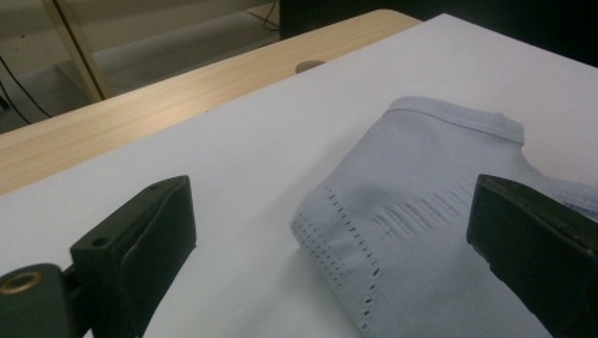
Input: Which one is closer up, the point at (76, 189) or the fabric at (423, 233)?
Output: The fabric at (423, 233)
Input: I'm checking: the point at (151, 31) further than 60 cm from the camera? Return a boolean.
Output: True
